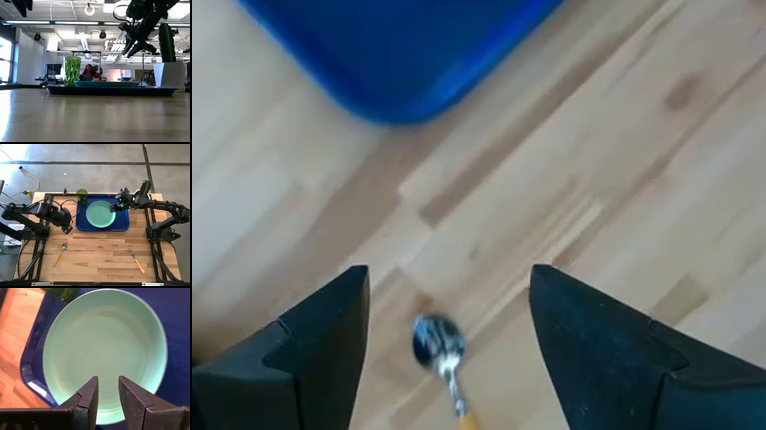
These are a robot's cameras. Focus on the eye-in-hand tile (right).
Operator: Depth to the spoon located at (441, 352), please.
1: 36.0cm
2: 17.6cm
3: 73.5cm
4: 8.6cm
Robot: 1
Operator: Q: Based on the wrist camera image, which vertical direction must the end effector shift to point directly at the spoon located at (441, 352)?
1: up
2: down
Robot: 2
